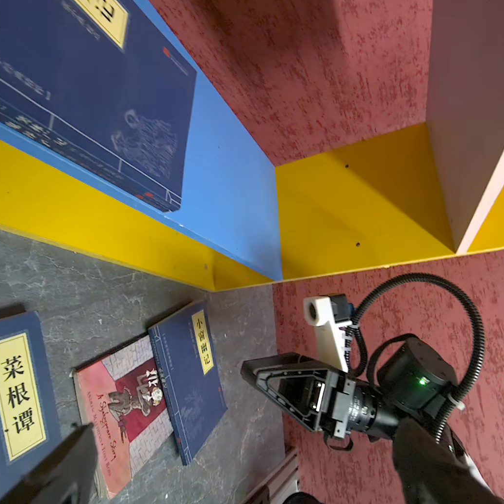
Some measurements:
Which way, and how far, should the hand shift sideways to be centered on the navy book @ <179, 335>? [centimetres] 9.2 centimetres to the left
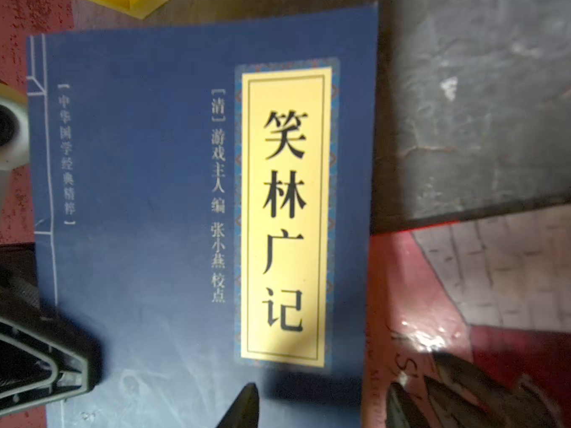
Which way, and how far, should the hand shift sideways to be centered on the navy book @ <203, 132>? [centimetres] 3.7 centimetres to the left
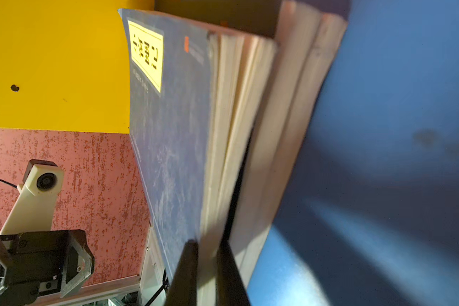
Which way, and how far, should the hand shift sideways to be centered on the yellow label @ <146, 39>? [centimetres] 3.6 centimetres to the left
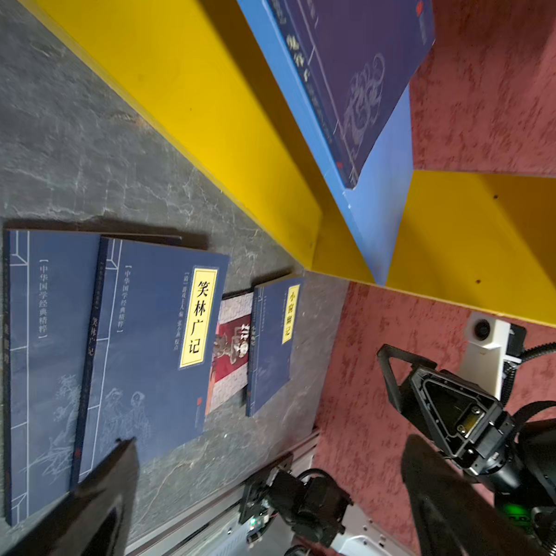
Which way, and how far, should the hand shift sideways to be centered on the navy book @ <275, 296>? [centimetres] 1.2 centimetres to the right
